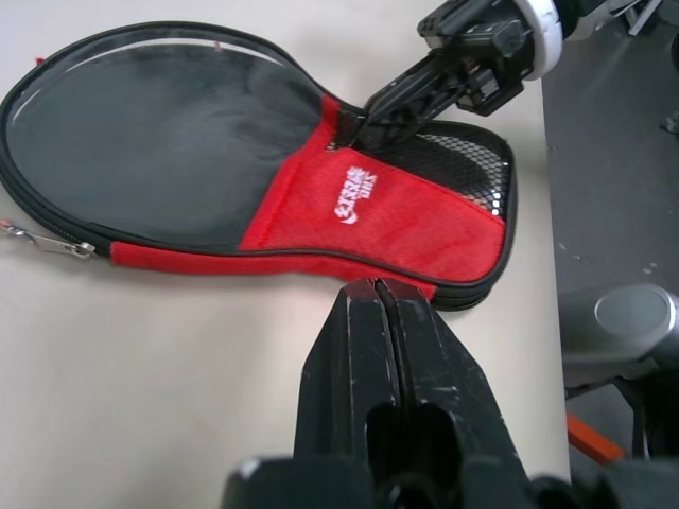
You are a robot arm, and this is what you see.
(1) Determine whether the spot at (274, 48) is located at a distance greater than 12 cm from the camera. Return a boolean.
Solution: True
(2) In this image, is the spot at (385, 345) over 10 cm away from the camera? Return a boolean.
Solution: False
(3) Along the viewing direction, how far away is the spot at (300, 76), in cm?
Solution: 25.3
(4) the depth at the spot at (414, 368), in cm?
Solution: 6.3
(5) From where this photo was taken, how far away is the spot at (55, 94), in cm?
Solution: 21.9
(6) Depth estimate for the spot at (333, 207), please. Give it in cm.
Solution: 21.2
